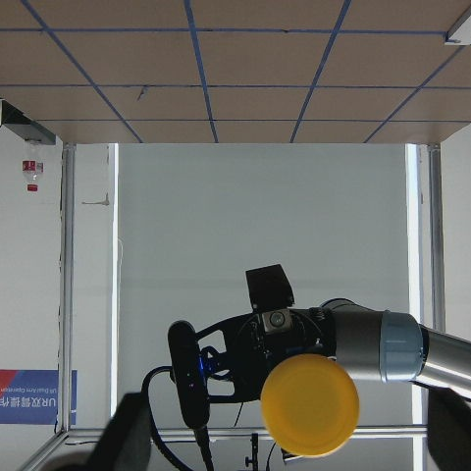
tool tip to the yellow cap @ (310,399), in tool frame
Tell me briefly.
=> The fingertips need to go 0.013 m to the right, 0.018 m down and 0.036 m forward.
